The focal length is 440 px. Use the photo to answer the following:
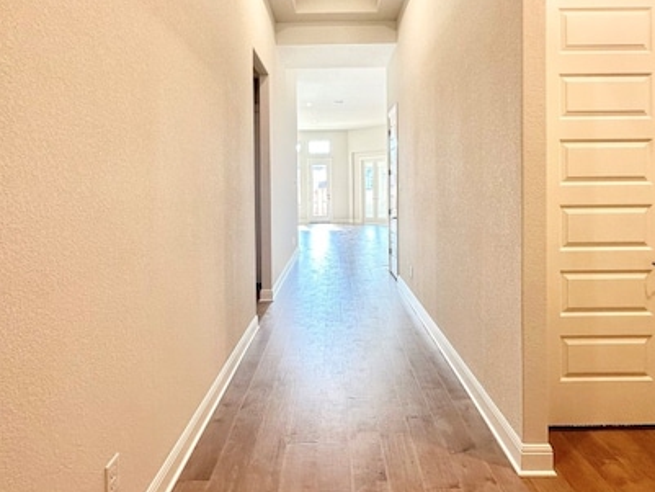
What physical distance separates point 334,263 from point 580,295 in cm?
493

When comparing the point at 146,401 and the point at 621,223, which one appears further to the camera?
the point at 621,223

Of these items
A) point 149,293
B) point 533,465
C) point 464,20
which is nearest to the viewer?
point 149,293

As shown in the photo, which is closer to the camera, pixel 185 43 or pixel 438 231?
pixel 185 43

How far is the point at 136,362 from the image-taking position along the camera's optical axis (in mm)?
1558

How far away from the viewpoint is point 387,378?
2881 millimetres

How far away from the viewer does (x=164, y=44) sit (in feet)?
5.52

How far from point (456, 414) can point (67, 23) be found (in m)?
2.42

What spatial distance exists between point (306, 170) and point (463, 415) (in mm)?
13093

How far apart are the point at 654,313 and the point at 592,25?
1.49 meters

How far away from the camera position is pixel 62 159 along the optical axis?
109 cm

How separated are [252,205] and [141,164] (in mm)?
2130

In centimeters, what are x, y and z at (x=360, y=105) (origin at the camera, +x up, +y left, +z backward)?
(351, -81, -1036)

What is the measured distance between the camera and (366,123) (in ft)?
43.4

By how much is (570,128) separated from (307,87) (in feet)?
23.1

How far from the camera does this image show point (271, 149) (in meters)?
4.92

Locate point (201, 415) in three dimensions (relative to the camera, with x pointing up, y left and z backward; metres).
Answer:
(-0.82, 0.62, -2.30)

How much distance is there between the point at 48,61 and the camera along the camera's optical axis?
3.29 ft

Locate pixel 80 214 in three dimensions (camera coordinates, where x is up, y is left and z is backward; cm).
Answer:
(9, 66, -118)

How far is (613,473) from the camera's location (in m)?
1.99

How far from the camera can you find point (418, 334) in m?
3.74

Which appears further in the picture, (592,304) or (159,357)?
(592,304)

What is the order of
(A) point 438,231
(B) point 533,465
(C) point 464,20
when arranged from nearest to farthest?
(B) point 533,465
(C) point 464,20
(A) point 438,231
